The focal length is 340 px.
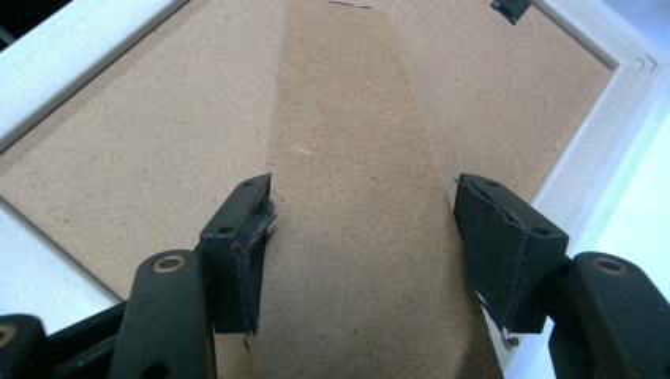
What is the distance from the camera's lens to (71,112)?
0.107 metres

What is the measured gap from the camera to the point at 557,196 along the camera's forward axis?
14.0 cm

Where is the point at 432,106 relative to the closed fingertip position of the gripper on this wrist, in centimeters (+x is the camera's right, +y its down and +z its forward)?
(2.7, -3.9, 1.7)

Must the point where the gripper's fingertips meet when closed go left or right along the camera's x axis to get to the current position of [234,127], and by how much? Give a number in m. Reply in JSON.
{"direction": "left", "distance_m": 0.043}

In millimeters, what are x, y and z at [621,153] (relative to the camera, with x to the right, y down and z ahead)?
(131, -16, 155)

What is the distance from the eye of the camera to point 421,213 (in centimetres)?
8.5

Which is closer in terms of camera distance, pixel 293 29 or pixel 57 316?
pixel 57 316

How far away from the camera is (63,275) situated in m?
0.094

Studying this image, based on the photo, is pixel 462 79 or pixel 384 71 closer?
pixel 384 71

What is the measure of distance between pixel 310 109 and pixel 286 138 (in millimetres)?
12

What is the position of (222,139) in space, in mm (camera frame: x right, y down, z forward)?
(-37, -16, 112)

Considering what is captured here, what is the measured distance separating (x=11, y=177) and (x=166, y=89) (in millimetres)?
51

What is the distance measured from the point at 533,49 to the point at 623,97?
0.055 metres

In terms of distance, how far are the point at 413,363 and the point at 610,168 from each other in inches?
5.69

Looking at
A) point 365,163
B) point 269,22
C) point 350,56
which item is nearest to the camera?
point 365,163

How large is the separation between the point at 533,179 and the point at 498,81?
42 mm

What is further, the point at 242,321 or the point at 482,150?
the point at 482,150

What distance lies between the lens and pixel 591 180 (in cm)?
14.9

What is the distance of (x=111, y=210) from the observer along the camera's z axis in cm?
10.1

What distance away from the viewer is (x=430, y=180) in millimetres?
91

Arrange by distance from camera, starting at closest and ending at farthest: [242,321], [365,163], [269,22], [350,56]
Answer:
[242,321] → [365,163] → [350,56] → [269,22]

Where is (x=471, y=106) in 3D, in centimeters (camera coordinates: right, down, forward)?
(5.3, -3.2, 13.3)

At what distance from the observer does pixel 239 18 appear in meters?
0.132

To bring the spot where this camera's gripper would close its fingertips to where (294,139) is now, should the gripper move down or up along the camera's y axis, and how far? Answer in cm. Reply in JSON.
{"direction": "up", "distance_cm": 2.1}

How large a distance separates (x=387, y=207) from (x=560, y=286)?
3.8 centimetres

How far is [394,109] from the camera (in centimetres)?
10.2

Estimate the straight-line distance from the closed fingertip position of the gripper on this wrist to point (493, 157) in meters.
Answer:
0.055
